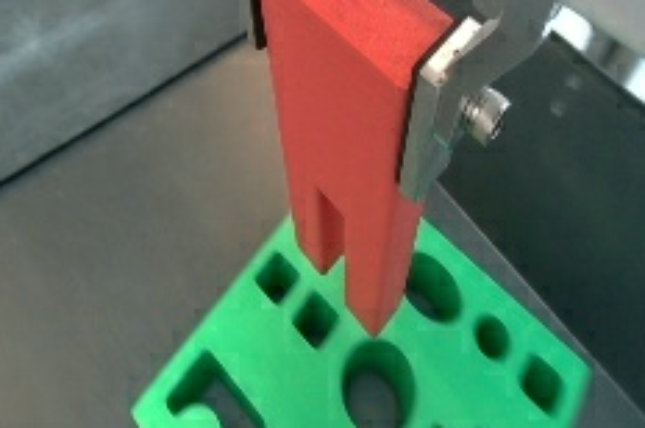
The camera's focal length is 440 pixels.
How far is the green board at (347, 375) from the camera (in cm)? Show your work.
Real size ≈ 30.3 cm
Edge pixels: (159, 375), (588, 375)
Size in pixels = 588 − 159 = 429 px
Depth = focal length × real size ÷ size in pixels = 440 × 30.3 ÷ 429 = 31.1 cm
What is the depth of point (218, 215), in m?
0.41
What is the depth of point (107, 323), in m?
0.36
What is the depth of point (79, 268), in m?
0.38
